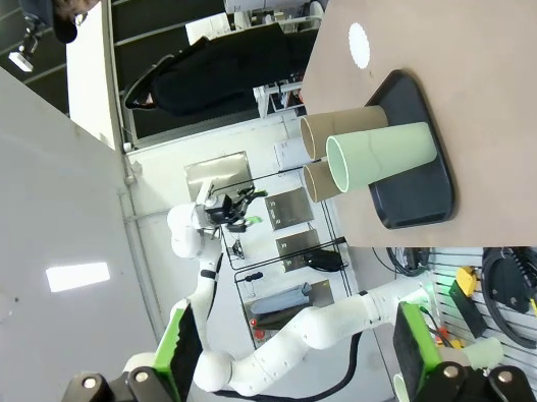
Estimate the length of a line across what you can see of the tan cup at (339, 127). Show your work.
Physical size ≈ 16.8 cm
Endpoints: (303, 140), (384, 113)
Size in the image = √((384 − 303)² + (140 − 113)²) = 85 px
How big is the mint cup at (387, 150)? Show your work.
Physical size ≈ 16.9 cm
Endpoints: (329, 166), (432, 138)
Size in the image = √((432 − 329)² + (166 − 138)²) = 107 px
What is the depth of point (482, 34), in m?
0.360
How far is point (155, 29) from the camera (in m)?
4.291
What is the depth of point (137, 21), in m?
4.272
